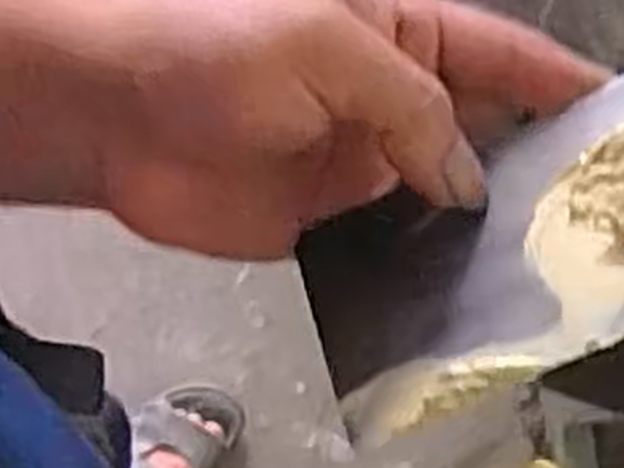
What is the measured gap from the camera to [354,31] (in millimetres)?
281

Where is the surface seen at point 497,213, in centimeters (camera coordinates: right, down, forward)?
(4.8, -0.5, 30.4)

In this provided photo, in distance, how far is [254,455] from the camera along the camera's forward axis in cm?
137.3

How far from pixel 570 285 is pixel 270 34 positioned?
0.093 metres

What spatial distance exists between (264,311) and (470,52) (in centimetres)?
100.8

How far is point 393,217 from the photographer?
0.325 metres

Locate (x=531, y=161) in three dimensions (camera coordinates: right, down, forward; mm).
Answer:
(58, -19, 307)

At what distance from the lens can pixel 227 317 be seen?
1.343 meters

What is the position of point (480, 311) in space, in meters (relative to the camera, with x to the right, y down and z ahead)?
(0.041, 0.019, 0.287)

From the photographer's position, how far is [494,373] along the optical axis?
27.1 centimetres

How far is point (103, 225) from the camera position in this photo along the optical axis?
53.49 inches

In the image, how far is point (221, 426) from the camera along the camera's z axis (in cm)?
134.0

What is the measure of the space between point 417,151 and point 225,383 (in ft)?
3.617

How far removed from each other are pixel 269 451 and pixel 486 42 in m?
1.105

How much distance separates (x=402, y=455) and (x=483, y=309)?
3.547ft

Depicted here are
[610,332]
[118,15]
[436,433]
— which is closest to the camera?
[610,332]

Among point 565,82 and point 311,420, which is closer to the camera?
point 565,82

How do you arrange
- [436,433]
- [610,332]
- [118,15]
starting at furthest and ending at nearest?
[436,433] → [118,15] → [610,332]

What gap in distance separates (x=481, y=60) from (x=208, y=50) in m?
0.080

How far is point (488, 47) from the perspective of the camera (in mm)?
317

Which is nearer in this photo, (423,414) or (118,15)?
(423,414)

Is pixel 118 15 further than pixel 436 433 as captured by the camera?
No

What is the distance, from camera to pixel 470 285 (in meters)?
0.293
